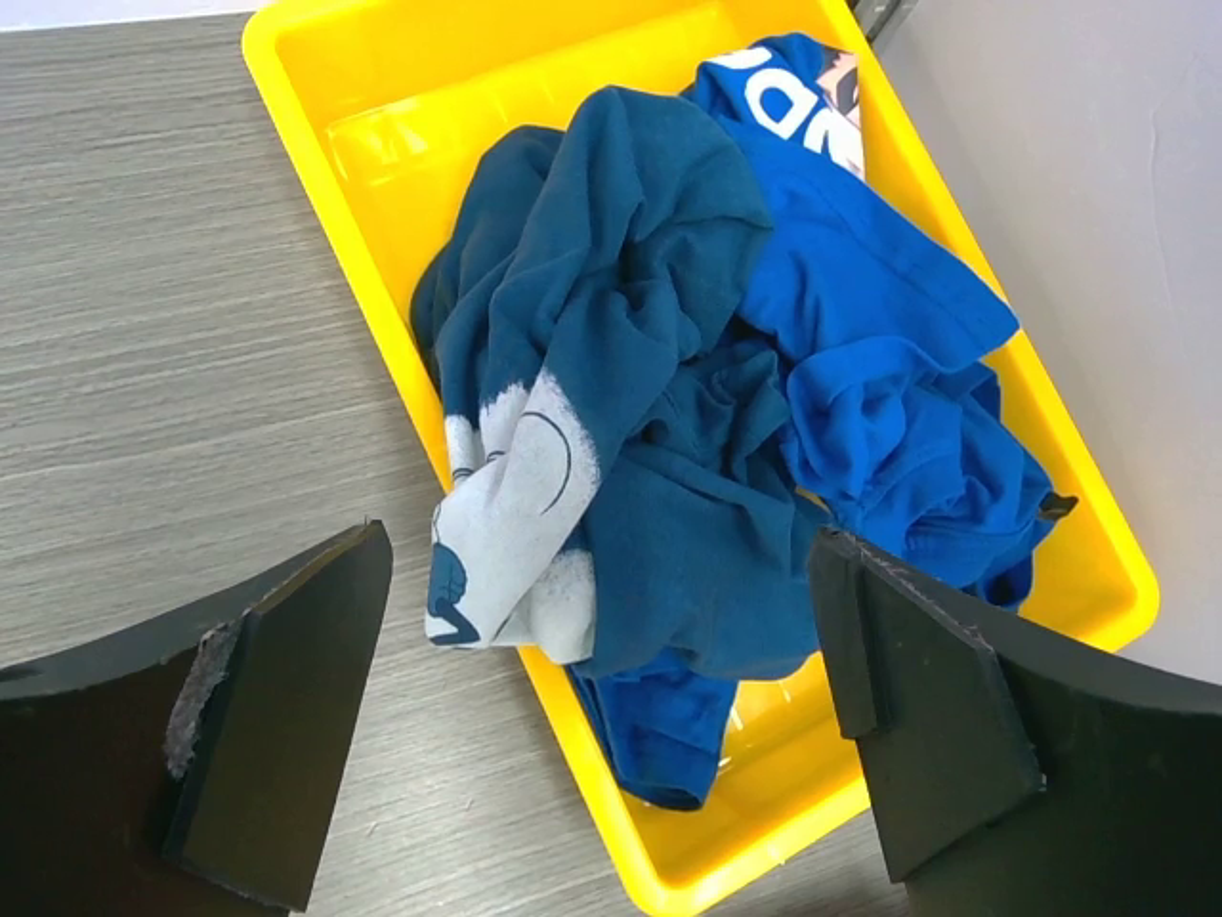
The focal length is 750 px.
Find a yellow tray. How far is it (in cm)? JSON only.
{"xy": [388, 94], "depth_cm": 33.7}
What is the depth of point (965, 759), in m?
0.09
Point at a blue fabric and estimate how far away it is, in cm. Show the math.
Location: (881, 323)
Edge pixels: (782, 357), (989, 290)
Apparent size = sqrt((989 - 782)**2 + (357 - 290)**2) = 218 px
True size ~ 8.1 cm
Distance from the camera = focal length * true size / apparent size = 750 * 8.1 / 218 = 27.9 cm
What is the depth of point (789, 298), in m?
0.28
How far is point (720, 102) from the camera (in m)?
0.31
